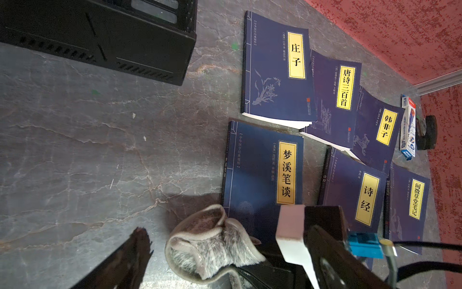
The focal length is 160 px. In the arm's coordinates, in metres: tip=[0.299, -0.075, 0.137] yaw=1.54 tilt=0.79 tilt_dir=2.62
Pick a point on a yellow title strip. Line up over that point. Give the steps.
Yellow title strip: pixel (287, 172)
Spot straight below the gripper: (187, 205)
Error right in the picture ~ 0.163 m
Error up in the picture ~ 0.040 m
Picture right, in the arm's axes = (cos(yaw), sin(yaw)) = (cos(1.54), sin(1.54)) = (0.031, 1.000)
Picture up, in the arm's axes = (-sin(yaw), cos(yaw)) = (-1.000, 0.031)
Move = error right * picture right + error up * picture up = 0.163 * (0.031, 1.000) + 0.040 * (-1.000, 0.031) = (-0.035, 0.164) m
Target = tip + move = (0.299, -0.075) + (-0.035, 0.164) = (0.264, 0.089) m
Length of the move = sqrt((-0.035)**2 + 0.164**2) = 0.168 m
Lined up already (within 0.02 m)? 0.168 >= 0.02, so no
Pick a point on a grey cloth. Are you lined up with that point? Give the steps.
Grey cloth: pixel (210, 240)
Spot straight below the gripper: (187, 205)
Error right in the picture ~ 0.018 m
Error up in the picture ~ -0.029 m
Picture right, in the arm's axes = (cos(yaw), sin(yaw)) = (cos(1.54), sin(1.54)) = (0.031, 1.000)
Picture up, in the arm's axes = (-sin(yaw), cos(yaw)) = (-1.000, 0.031)
Move = error right * picture right + error up * picture up = 0.018 * (0.031, 1.000) + (-0.029) * (-1.000, 0.031) = (0.030, 0.017) m
Target = tip + move = (0.299, -0.075) + (0.030, 0.017) = (0.329, -0.058) m
Length of the move = sqrt(0.030**2 + 0.017**2) = 0.034 m
Lined up (within 0.02 m)? 0.034 >= 0.02, so no
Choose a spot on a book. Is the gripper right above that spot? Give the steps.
Book: pixel (262, 175)
Spot straight below the gripper: (187, 205)
Error right in the picture ~ 0.114 m
Error up in the picture ~ 0.036 m
Picture right, in the arm's axes = (cos(yaw), sin(yaw)) = (cos(1.54), sin(1.54)) = (0.031, 1.000)
Picture up, in the arm's axes = (-sin(yaw), cos(yaw)) = (-1.000, 0.031)
Move = error right * picture right + error up * picture up = 0.114 * (0.031, 1.000) + 0.036 * (-1.000, 0.031) = (-0.032, 0.115) m
Target = tip + move = (0.299, -0.075) + (-0.032, 0.115) = (0.267, 0.040) m
Length of the move = sqrt((-0.032)**2 + 0.115**2) = 0.119 m
Lined up (within 0.02 m)? 0.119 >= 0.02, so no
